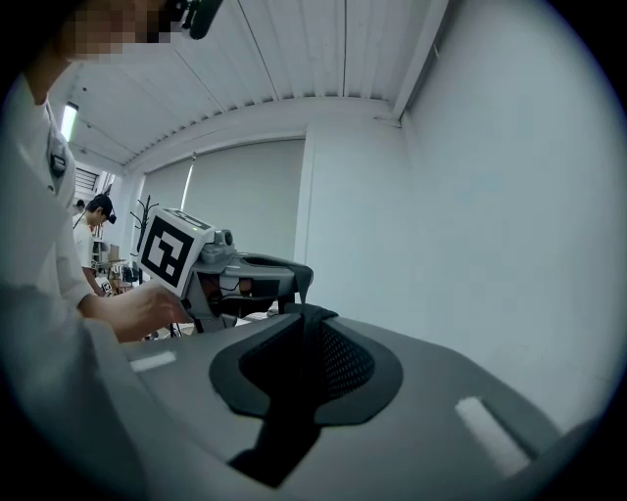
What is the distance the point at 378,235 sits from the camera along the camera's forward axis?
1.230 metres

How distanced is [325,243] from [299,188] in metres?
0.697

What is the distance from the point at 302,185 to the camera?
53.44 inches

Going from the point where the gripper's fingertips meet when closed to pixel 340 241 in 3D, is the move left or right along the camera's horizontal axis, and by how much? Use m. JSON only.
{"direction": "right", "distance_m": 0.248}

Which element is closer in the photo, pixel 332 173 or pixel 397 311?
pixel 397 311

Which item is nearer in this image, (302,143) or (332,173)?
(332,173)

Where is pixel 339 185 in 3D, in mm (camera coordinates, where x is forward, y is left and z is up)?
(1309, -249, 581)

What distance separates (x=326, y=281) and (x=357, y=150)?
4.344 feet

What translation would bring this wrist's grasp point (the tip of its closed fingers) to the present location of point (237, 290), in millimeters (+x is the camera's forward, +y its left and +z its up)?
(43, 76, 6)

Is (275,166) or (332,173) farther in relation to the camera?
(275,166)

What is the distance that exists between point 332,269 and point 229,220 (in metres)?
1.335

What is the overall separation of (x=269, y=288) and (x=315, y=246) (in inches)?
44.98

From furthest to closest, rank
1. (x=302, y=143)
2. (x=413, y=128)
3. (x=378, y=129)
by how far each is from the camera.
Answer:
(x=302, y=143) > (x=378, y=129) > (x=413, y=128)

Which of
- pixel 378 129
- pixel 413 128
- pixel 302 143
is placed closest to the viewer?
pixel 413 128

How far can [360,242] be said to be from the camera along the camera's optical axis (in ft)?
4.094

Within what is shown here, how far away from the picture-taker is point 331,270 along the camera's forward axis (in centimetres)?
126.5

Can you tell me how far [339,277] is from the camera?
1251mm

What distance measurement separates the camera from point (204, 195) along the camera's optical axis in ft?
5.657

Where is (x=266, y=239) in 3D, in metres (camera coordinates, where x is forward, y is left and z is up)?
(1.549, 0.491, 0.091)

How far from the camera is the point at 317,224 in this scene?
1.310m

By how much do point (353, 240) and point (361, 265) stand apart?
0.230 m

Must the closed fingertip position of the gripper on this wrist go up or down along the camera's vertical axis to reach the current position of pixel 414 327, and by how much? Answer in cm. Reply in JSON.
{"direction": "down", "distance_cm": 67.6}

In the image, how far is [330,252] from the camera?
4.190 ft

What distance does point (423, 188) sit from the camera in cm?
108.5

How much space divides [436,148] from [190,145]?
314.8cm

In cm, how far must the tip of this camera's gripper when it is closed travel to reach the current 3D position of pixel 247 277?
8.0

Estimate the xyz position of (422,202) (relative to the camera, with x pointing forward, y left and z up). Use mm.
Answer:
(1114, -980, 407)
